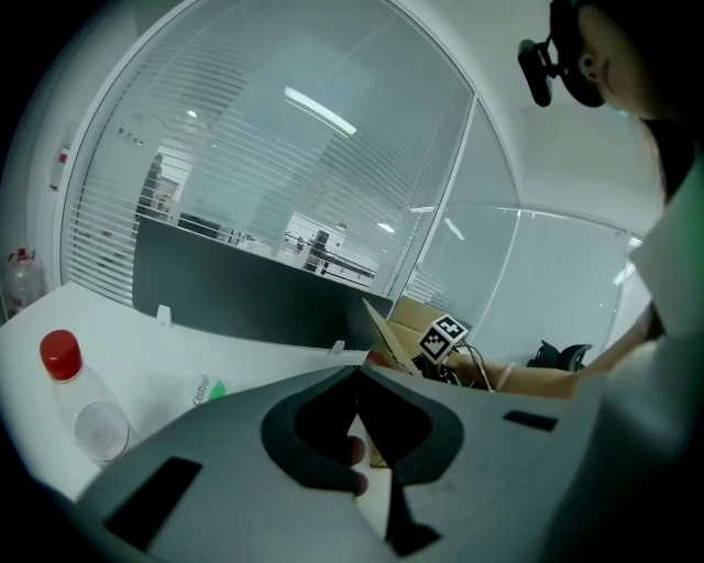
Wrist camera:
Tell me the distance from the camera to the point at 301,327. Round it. around 0.48 meters
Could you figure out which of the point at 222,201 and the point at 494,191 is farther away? the point at 494,191
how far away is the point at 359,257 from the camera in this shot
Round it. around 0.58 meters
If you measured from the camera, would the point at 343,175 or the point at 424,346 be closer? the point at 424,346
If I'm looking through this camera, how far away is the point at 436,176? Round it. around 0.61 meters
